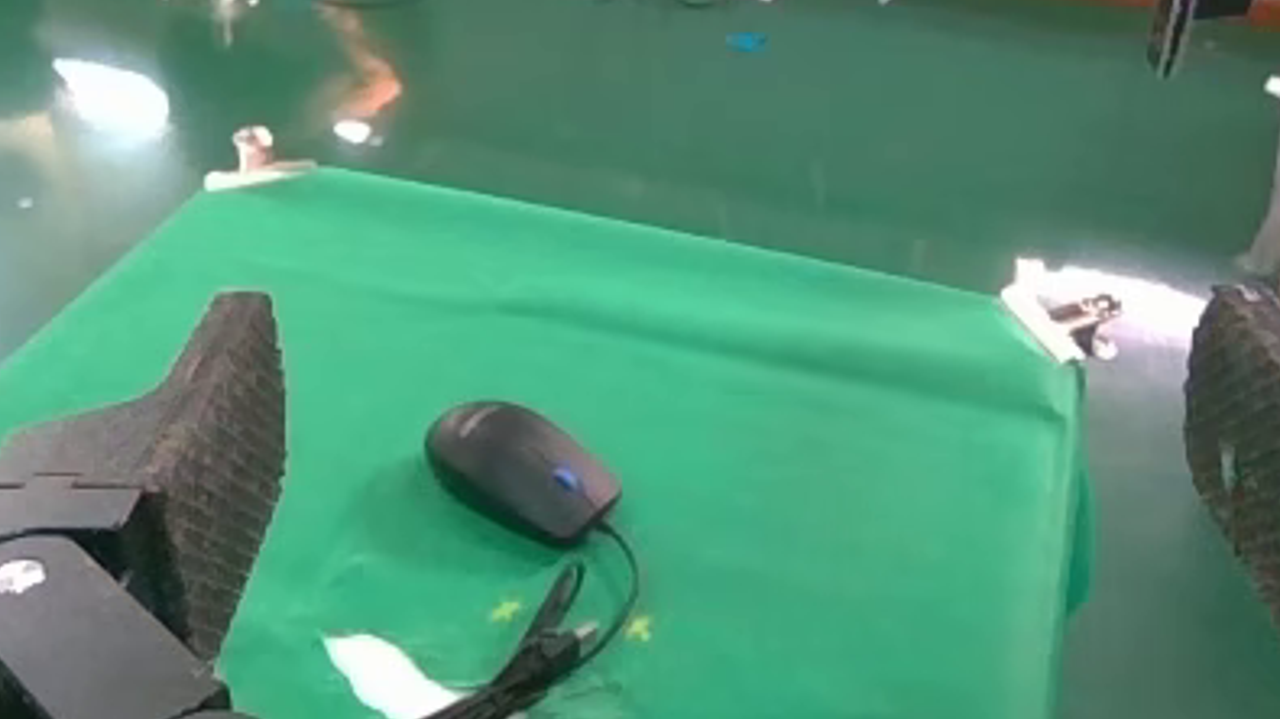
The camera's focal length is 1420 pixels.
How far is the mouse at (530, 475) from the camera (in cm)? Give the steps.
Real span ≈ 9.7 cm
Opposite edges: (442, 417), (598, 521)
Span in the image = √((598 - 442)² + (521 - 417)²) = 187 px
Distance from the camera = focal length × real span / span in the image = 1420 × 9.7 / 187 = 73.7 cm
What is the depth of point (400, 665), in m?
0.63
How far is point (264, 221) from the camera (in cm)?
92.1
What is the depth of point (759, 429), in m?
0.78
